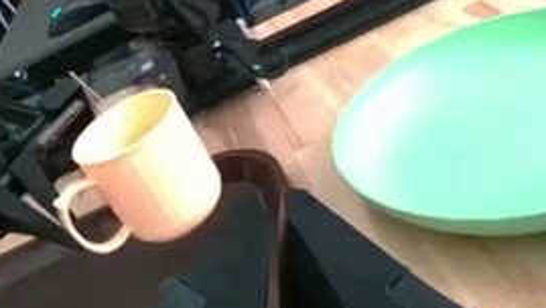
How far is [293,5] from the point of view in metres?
3.228

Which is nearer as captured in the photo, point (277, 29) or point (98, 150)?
point (98, 150)

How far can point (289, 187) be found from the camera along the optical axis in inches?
20.15

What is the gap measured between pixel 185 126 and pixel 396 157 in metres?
0.159

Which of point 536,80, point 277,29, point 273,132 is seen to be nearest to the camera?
point 536,80

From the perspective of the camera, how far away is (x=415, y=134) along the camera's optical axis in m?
0.522

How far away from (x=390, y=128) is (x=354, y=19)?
0.262 metres

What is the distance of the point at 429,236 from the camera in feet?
1.397

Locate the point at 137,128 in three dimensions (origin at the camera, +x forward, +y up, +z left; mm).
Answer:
(515, 20, 109)

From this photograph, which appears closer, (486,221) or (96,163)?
(486,221)

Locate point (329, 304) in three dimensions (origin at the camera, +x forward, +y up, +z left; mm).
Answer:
(72, -16, -6)

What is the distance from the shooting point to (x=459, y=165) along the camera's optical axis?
47.3cm

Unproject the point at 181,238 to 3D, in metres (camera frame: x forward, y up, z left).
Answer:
(0.535, -0.068, 0.075)

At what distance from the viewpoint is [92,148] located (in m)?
0.489

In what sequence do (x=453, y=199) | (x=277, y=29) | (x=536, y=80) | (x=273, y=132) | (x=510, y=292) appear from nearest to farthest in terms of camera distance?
1. (x=510, y=292)
2. (x=453, y=199)
3. (x=536, y=80)
4. (x=273, y=132)
5. (x=277, y=29)

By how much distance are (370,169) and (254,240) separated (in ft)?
1.321

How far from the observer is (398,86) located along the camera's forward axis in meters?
0.549

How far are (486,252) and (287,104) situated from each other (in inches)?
12.04

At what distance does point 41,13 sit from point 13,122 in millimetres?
810

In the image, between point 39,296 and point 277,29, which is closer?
point 39,296

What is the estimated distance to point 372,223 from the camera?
1.500ft

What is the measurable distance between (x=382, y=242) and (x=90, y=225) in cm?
27.5

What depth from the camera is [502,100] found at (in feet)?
1.704
